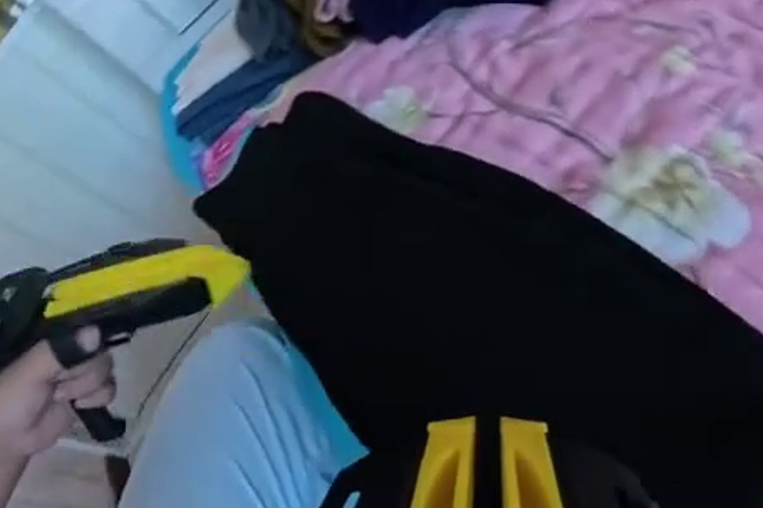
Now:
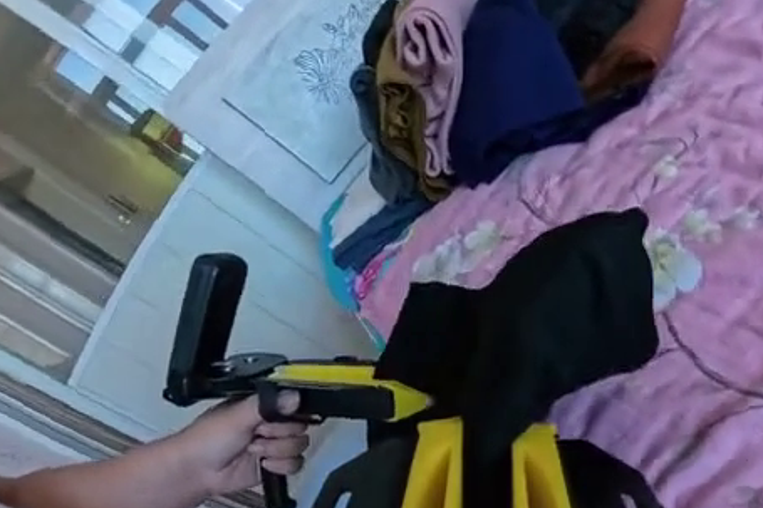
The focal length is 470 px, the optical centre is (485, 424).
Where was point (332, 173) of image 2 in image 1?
[186, 21]
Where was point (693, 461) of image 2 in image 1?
hidden
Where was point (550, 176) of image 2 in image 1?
[497, 41]
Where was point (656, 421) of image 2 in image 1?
hidden
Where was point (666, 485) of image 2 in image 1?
out of view
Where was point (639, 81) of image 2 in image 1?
out of view
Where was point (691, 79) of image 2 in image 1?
out of view
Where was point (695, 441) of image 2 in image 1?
hidden
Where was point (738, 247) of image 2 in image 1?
out of view
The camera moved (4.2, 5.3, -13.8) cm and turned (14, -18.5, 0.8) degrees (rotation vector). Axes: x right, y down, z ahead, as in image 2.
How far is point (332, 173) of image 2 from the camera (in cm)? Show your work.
In image 1: (186, 21)
Lens distortion: too large to triangulate
Estimated depth ≈ 101.2 cm
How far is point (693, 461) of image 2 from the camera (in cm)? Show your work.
In image 1: hidden, so can't triangulate
Estimated depth ≈ 27.5 cm
